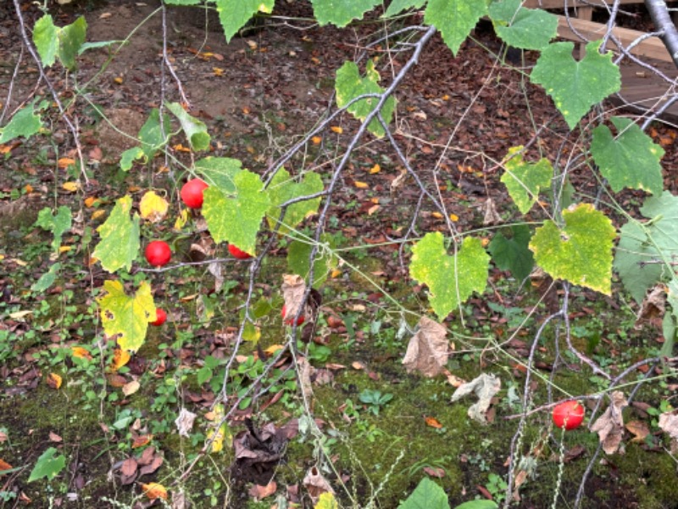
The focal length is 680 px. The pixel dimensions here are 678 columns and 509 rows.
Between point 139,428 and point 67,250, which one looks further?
point 67,250

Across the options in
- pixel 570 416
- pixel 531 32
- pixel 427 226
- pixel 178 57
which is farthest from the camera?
pixel 178 57

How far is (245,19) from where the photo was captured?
1.11 m

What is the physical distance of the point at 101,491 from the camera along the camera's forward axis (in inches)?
101

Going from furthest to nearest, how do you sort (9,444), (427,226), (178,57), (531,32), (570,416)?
(178,57) > (427,226) > (9,444) > (570,416) > (531,32)

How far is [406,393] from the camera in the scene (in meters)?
3.02

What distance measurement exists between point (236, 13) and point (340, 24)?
0.57 ft

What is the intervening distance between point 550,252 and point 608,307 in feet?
9.33

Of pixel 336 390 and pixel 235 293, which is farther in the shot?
pixel 235 293

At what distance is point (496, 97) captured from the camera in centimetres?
648

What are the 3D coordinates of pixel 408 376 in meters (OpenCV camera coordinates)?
(0.32, 0.55, 3.12)

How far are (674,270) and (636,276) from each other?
0.08 metres

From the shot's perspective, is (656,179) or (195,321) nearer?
(656,179)

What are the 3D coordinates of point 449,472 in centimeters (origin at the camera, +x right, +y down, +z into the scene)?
(43, 85, 266)

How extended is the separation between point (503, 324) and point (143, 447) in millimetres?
1860

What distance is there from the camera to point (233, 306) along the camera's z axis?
3.43 meters

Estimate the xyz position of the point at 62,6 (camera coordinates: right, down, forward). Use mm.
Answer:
(-2483, -2224, 6137)

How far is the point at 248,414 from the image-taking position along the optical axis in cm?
274

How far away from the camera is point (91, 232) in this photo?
3.79m

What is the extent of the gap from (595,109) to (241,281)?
2317 millimetres

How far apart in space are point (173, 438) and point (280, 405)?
0.46m

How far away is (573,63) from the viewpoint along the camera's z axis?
1.28m

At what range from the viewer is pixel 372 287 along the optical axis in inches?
148
